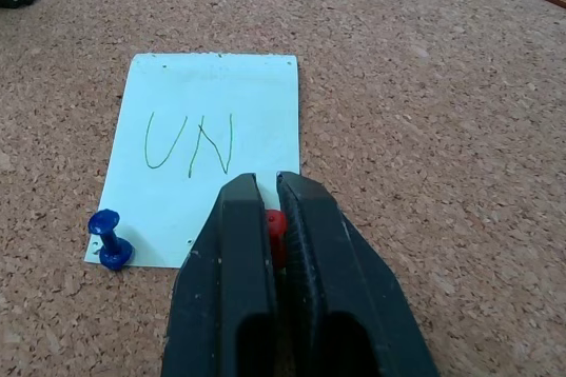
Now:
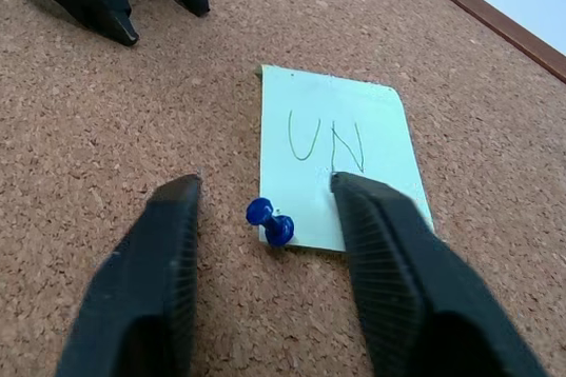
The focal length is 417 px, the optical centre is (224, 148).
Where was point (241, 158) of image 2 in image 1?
[80, 110]
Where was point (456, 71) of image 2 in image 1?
out of view
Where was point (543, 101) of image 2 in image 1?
out of view
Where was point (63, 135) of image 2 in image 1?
out of view
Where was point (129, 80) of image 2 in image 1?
out of view
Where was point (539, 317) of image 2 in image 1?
[376, 178]
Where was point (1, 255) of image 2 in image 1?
out of view
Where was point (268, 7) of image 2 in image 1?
out of view
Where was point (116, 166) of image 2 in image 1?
out of view
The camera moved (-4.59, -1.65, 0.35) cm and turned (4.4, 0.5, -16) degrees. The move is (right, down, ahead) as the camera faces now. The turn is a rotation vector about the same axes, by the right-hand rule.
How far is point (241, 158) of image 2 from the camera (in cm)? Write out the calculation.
Same point in image 1: (80, 110)
Lens distortion: small
Corrected for the turn = (80, 110) rotated by (-4.4, -0.5, 16) degrees = (89, 103)
Disparity in x = 89 - 241 = -152 px
Pixels from centre = 89 - 224 = -135 px
Depth = (focal length · move right - pixels from centre · move ahead) / disparity = (417 · (-4.59) - (-135) · 0.35) / (-152) = (-1914.03 - (-47.25)) / (-152) = -1866.78 / (-152) = 12.3 cm
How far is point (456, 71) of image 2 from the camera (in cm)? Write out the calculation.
Same point in image 1: out of view, so can't triangulate
Depth by eye ≈ 17.4 cm
